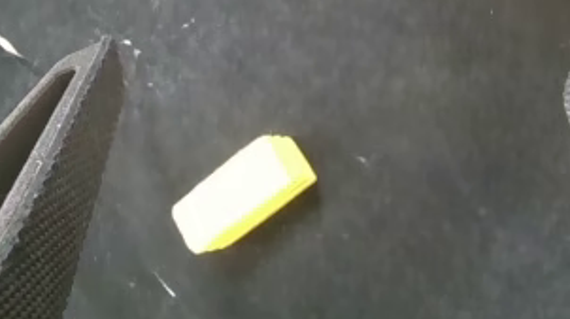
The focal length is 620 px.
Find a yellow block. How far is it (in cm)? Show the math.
Position in the image: (267, 174)
Endpoints: (183, 237), (299, 149)
Span in pixels = √((299 - 183)² + (237 - 149)²) = 146 px
True span ≈ 7.2 cm
Depth = focal length × true span / span in pixels = 620 × 7.2 / 146 = 30.6 cm
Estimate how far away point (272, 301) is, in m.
0.315
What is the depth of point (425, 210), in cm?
28.8
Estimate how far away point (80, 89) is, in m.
0.107
